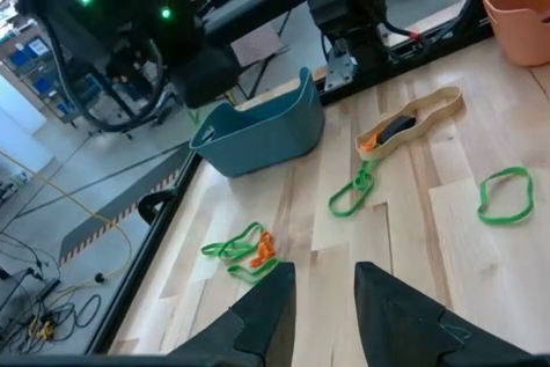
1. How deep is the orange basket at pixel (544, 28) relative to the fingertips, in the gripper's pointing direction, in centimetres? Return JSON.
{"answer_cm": 34.2}
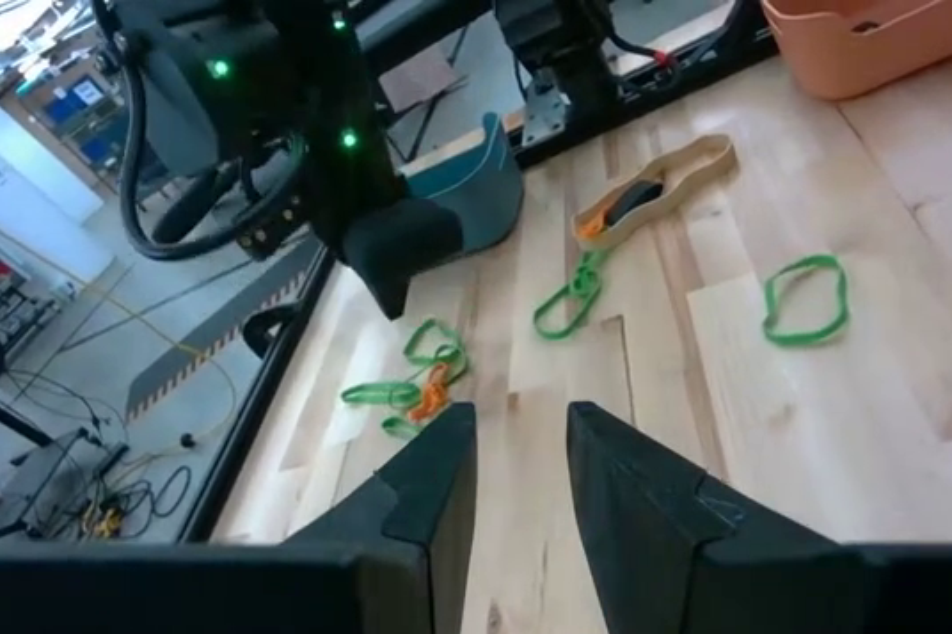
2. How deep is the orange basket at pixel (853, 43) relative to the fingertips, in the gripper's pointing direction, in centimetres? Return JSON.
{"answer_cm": 34.4}
